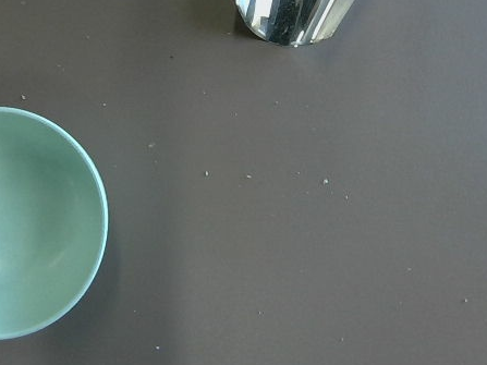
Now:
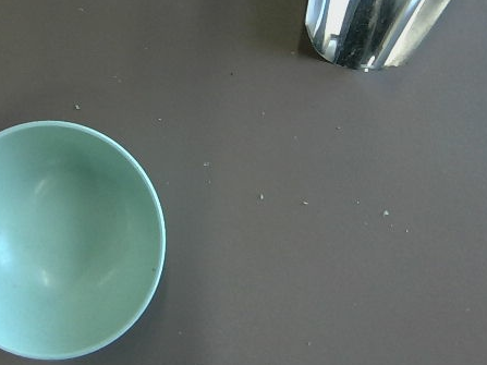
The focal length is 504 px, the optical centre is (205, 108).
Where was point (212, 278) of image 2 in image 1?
[163, 255]
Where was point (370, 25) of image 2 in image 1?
[297, 4]
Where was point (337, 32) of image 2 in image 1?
[267, 12]
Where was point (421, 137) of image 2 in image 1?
[354, 108]
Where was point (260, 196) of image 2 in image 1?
[205, 173]
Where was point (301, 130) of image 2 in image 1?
[240, 107]
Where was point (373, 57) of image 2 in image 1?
[302, 32]
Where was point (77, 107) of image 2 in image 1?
[24, 97]
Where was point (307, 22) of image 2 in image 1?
[238, 3]
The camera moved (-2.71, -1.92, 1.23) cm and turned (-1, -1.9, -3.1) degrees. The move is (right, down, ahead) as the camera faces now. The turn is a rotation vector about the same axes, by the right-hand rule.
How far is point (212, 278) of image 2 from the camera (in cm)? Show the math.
Match in image 1: (163, 255)
Lens distortion: small
With the camera's turn undone = (163, 255) rotated by (1, 1.9, 3.1) degrees = (172, 243)
Parallax in x = 172 − 212 = -40 px
Pixels from centre = 172 − 205 = -33 px
Depth = (focal length × move right − pixels from centre × move ahead) ÷ parallax = (504 × (-2.71) − (-33) × 1.23) ÷ (-40) = (-1365.84 − (-40.59)) ÷ (-40) = -1325.25 ÷ (-40) = 33.1 cm
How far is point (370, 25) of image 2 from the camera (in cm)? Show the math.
Match in image 1: (297, 4)
Lens distortion: small
With the camera's turn undone = (297, 4) rotated by (1, 1.9, 3.1) degrees = (321, 0)
Parallax in x = 321 − 370 = -49 px
Pixels from centre = 321 − 205 = 116 px
Depth = (focal length × move right − pixels from centre × move ahead) ÷ parallax = (504 × (-2.71) − 116 × 1.23) ÷ (-49) = (-1365.84 − 142.68) ÷ (-49) = -1508.52 ÷ (-49) = 30.8 cm
